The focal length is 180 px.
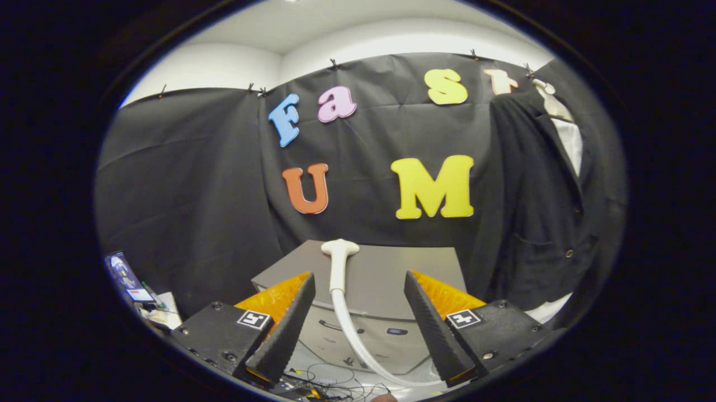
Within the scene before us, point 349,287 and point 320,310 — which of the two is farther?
point 349,287

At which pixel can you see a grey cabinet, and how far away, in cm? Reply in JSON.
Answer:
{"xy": [391, 279], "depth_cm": 37.5}

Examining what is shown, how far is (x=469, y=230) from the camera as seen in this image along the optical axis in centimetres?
69.9

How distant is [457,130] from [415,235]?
0.561 meters

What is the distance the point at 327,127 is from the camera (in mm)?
770

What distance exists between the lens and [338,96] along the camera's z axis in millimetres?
695

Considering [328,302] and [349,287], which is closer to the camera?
[328,302]

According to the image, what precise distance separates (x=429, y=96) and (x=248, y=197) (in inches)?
42.20

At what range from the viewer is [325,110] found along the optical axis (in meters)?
0.734

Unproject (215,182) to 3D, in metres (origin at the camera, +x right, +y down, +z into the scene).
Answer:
(-0.739, -0.123, 0.663)

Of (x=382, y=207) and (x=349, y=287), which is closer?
(x=349, y=287)

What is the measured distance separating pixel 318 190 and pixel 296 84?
73.4 cm

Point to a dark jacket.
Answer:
[537, 206]

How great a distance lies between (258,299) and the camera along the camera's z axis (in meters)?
0.086

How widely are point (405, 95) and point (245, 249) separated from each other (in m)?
1.215

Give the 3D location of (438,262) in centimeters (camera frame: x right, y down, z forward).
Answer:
(19.5, 17.6, 41.6)

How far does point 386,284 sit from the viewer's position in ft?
1.172

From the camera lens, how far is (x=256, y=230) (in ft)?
3.016

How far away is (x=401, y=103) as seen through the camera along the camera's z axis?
24.82 inches
